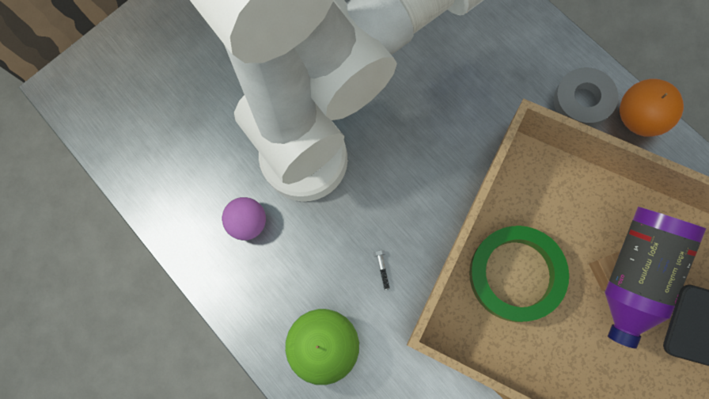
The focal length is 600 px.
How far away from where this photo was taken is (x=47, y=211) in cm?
142.7

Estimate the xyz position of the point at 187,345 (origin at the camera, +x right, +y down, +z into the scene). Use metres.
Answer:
(-0.372, 0.326, 1.333)

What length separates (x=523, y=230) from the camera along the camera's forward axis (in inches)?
26.84

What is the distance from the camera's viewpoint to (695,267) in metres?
0.683

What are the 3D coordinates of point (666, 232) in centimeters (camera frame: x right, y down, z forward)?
(30.5, 3.2, 58.3)

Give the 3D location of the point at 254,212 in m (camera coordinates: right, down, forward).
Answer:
(-0.115, 0.015, 0.689)

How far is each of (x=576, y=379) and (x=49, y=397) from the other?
1.163 m

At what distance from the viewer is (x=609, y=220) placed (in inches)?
27.62

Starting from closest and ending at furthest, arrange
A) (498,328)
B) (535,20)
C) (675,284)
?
(675,284), (498,328), (535,20)

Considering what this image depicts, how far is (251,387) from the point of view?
1.304 m

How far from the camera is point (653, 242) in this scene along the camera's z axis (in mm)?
589

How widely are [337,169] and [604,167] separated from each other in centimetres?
31.9

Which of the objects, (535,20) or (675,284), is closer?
(675,284)

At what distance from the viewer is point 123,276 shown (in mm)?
1379

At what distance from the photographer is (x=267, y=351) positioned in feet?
2.288

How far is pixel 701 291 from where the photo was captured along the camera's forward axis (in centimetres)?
59.0

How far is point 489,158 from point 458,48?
5.96 inches

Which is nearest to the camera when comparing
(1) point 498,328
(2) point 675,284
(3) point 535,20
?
(2) point 675,284

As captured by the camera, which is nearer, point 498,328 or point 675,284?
point 675,284

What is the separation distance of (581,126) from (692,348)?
252mm

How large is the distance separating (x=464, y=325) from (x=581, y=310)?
0.436ft

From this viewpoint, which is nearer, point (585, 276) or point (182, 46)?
point (585, 276)

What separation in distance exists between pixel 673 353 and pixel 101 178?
0.683m
